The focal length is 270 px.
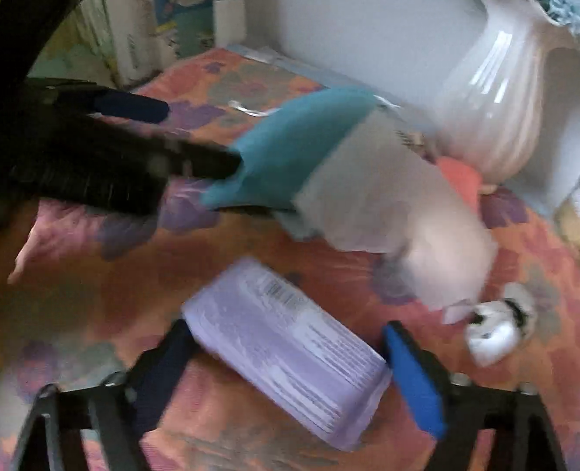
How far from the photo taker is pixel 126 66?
0.303 meters

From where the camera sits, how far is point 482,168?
16.2cm

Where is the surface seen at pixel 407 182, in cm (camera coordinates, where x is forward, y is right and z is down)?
(11.9, 5.6, -2.6)

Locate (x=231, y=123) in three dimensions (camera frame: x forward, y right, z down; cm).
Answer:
(21.9, -5.0, -9.9)

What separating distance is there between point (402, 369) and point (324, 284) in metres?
0.058

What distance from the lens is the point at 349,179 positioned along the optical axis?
121 millimetres

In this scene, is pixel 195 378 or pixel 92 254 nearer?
pixel 195 378

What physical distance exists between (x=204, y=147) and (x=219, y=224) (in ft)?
0.179

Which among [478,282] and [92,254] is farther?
[92,254]

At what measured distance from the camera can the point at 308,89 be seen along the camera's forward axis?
10.33 inches

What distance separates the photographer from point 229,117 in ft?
0.742

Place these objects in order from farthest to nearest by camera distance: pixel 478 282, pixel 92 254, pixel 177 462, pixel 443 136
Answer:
1. pixel 443 136
2. pixel 92 254
3. pixel 478 282
4. pixel 177 462

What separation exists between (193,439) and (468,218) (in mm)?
162

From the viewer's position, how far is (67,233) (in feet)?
0.466

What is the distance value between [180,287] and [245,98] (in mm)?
208

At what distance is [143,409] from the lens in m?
0.059

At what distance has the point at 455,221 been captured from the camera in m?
0.110

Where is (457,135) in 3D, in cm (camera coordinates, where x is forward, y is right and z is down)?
(16.2, 12.5, -7.6)

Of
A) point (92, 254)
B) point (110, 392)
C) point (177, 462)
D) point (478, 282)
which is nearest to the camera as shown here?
point (110, 392)

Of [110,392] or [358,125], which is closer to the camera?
[110,392]

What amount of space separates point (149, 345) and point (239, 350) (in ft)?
0.171

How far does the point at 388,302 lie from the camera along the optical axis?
0.127 metres

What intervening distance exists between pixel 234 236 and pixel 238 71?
242mm
